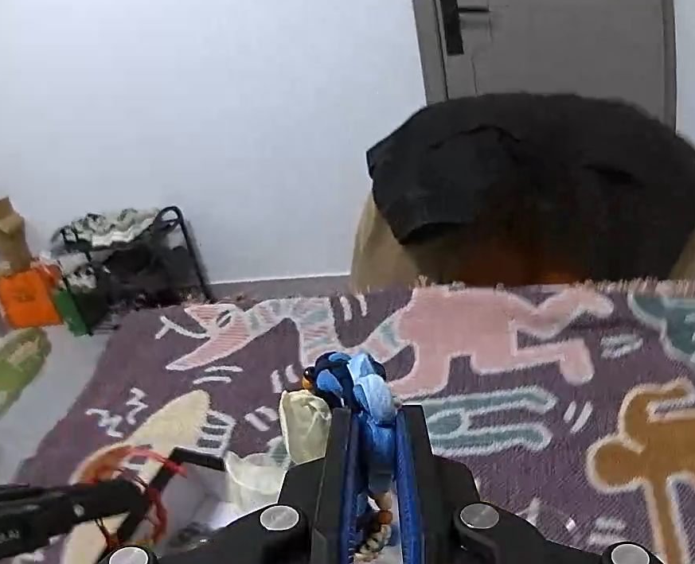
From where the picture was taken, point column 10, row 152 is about 194cm away.
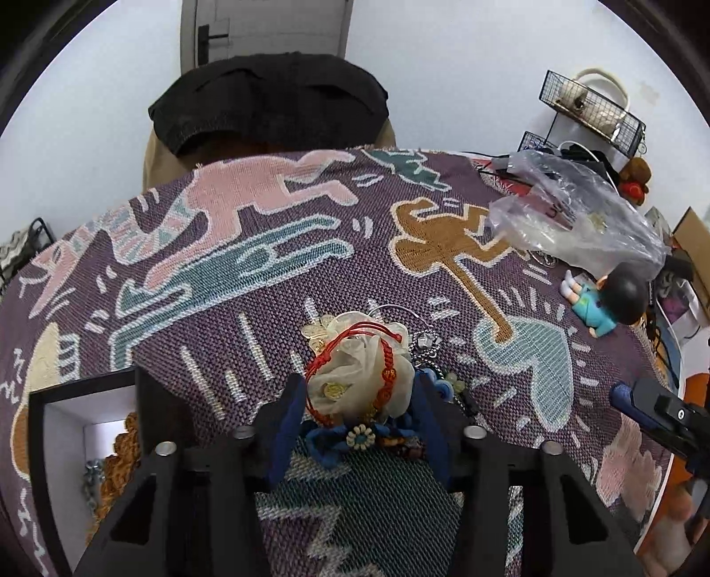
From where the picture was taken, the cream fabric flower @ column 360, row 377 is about 13cm away.
